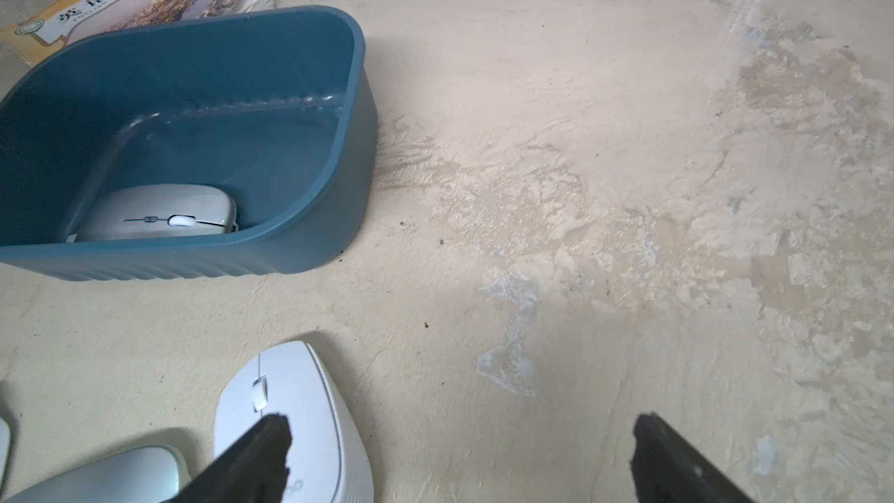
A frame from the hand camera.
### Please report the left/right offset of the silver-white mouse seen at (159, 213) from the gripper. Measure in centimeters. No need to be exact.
I need to move sideways to line up with the silver-white mouse seen at (159, 213), and the move is 19 cm left.

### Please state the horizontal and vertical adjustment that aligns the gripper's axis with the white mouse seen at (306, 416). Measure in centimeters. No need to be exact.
In the gripper's own frame, pointing the fingers straight at the white mouse seen at (306, 416) calls for a shift of 7 cm left and 6 cm down.

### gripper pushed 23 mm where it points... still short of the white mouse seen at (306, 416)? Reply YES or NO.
YES

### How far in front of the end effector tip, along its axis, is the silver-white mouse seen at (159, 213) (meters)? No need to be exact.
The forward offset of the silver-white mouse seen at (159, 213) from the gripper's fingertips along the gripper's pointing direction is 0.15 m.

